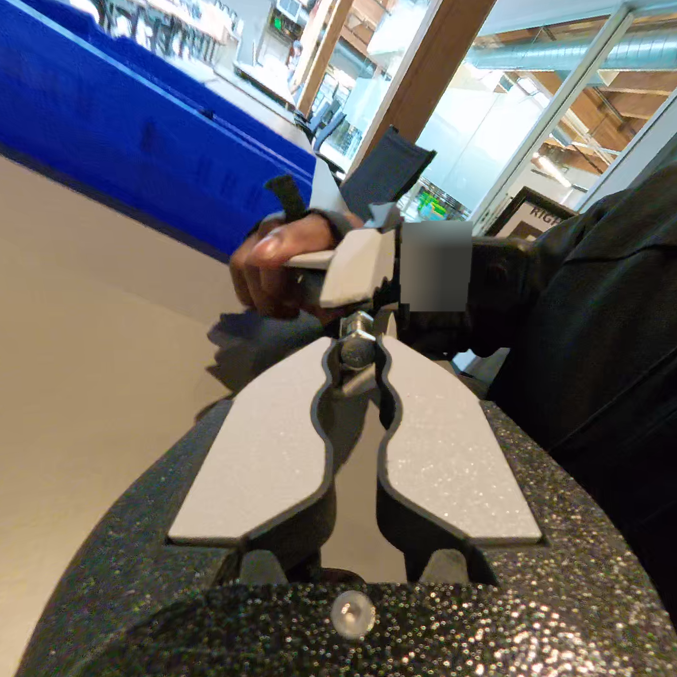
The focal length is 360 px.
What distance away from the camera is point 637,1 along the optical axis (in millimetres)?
2342

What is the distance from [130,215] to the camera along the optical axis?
34.7 centimetres

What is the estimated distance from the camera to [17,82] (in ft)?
1.011

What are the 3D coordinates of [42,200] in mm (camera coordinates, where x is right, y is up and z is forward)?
(-223, 102, 297)

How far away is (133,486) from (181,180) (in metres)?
0.336

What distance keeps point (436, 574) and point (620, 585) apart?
0.098ft

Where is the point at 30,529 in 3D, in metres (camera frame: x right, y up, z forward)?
(-0.109, -0.069, 0.127)

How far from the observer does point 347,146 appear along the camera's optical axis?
5.140 metres

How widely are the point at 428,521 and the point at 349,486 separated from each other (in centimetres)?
16.0

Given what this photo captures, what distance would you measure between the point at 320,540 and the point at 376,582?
126 mm

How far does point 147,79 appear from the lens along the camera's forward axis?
1.557 feet

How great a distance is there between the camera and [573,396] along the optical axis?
1.000 ft

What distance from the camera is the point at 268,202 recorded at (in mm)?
356

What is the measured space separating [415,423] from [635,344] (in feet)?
0.968

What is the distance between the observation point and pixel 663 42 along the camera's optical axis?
277.1 centimetres

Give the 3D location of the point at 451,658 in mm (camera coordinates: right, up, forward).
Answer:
(15, -41, 41)

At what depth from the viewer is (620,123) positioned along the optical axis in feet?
13.739

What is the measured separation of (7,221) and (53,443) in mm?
184
